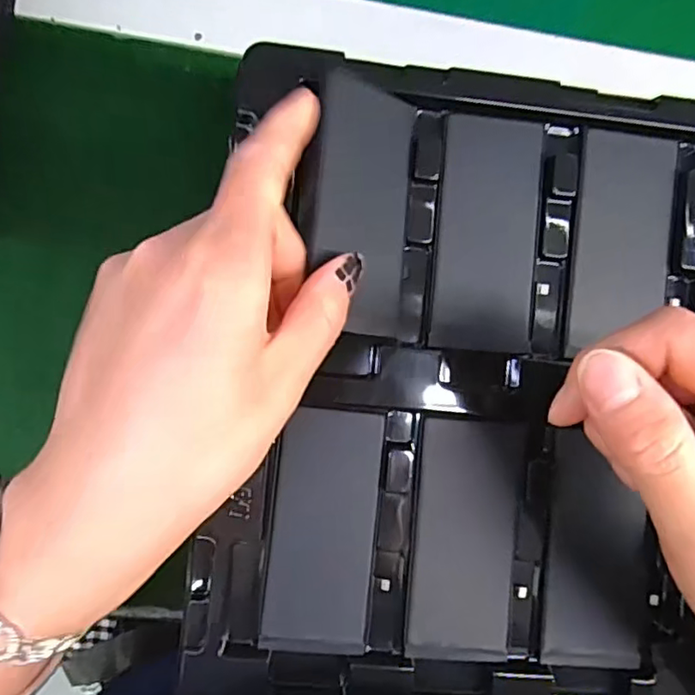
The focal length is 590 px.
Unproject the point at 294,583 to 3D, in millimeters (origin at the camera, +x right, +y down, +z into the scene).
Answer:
(-22, 97, 242)

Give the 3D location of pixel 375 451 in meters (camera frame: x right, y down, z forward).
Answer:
(0.012, 0.044, 0.247)

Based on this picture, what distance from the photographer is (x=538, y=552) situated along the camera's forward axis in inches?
9.77

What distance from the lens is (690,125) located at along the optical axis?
0.252 m

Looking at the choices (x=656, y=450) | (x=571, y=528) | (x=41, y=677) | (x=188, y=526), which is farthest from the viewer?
(x=571, y=528)

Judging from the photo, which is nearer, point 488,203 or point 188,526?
point 188,526

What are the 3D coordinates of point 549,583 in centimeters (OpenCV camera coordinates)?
(8.6, 10.0, 25.0)

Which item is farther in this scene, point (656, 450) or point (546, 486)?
point (546, 486)

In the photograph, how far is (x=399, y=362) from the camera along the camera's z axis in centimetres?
24.7

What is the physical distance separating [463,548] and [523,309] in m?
0.104

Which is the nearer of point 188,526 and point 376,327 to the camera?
point 188,526

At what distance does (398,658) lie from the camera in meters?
0.245

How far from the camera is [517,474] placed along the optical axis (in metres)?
0.246

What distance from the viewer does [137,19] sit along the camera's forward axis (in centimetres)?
30.4

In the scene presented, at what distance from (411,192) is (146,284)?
0.124m

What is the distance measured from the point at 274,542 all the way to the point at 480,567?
0.287 feet

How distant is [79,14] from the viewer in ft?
0.987

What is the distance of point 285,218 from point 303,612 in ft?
0.522

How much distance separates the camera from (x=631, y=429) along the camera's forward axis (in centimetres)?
15.7

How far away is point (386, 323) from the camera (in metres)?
0.236

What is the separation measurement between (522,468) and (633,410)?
0.311ft

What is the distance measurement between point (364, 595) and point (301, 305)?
0.421ft

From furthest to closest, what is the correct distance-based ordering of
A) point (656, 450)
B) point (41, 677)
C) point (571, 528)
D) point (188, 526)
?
point (571, 528), point (41, 677), point (188, 526), point (656, 450)
